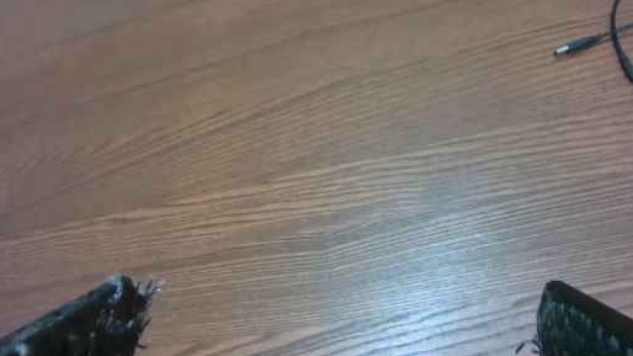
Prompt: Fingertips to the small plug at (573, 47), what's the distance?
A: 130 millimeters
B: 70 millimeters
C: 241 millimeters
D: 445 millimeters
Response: D

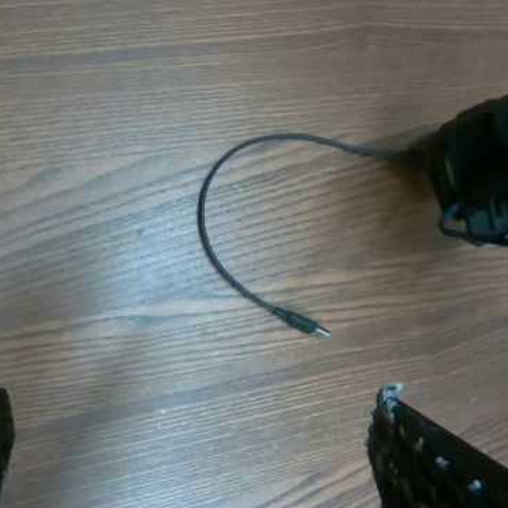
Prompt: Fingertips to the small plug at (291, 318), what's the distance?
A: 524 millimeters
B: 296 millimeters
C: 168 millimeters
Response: B

